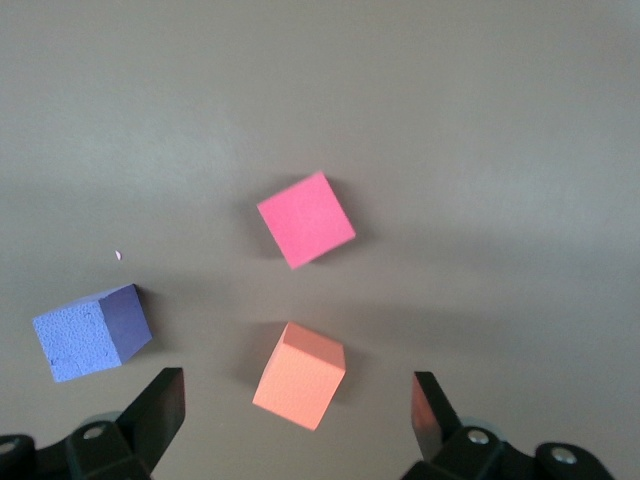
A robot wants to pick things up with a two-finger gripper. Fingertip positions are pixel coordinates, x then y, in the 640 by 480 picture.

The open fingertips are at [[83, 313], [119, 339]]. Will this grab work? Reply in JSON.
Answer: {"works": false, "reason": "too_narrow"}

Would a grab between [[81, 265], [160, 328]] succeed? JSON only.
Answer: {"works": false, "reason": "slips"}

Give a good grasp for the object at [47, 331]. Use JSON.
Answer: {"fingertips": [[59, 298], [142, 354]]}

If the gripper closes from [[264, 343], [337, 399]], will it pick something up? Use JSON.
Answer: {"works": true}

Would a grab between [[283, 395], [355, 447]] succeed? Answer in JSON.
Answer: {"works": false, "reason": "finger_hits_object"}

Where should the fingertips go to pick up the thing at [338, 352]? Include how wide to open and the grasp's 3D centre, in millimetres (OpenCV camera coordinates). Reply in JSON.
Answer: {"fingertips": [[260, 353], [340, 389]], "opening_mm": 81, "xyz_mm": [-20, 117, 355]}

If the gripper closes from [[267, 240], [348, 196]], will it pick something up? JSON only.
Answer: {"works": true}

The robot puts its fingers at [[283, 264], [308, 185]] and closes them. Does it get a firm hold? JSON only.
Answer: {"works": false, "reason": "finger_hits_object"}

